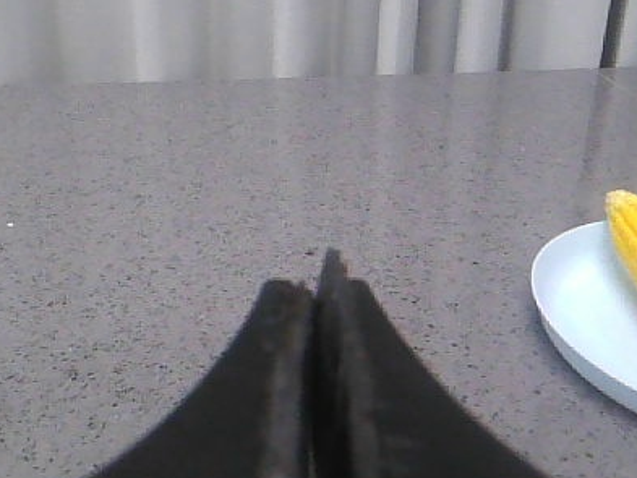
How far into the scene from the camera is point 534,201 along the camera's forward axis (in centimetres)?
54.4

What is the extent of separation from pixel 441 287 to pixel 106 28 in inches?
18.54

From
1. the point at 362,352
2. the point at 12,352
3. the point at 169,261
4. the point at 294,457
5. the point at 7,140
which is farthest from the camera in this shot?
the point at 7,140

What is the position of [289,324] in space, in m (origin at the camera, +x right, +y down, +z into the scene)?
(-0.004, 0.011, 0.104)

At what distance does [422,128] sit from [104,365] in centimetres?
36.9

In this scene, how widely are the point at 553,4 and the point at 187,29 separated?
1.252 ft

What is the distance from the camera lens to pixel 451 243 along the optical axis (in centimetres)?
49.1

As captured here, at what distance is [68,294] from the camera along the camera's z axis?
0.437 metres

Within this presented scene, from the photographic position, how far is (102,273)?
0.458 meters

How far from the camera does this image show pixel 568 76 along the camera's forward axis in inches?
31.28

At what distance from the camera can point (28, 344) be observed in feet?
1.308

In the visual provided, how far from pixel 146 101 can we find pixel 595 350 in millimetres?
466

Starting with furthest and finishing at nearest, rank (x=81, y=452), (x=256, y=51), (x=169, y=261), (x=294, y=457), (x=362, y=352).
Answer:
1. (x=256, y=51)
2. (x=169, y=261)
3. (x=81, y=452)
4. (x=362, y=352)
5. (x=294, y=457)

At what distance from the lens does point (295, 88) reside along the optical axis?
75.4 cm

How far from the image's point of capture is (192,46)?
77.5 centimetres

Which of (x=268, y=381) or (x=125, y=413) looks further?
(x=125, y=413)

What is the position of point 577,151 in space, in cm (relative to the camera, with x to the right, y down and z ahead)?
(20.5, -6.9, 62.6)

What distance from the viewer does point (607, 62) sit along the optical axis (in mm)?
863

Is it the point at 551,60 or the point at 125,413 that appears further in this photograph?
the point at 551,60

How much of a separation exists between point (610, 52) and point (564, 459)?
2.072 ft

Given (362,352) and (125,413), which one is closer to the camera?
(362,352)

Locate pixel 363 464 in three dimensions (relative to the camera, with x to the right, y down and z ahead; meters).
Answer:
(0.004, 0.021, 0.078)
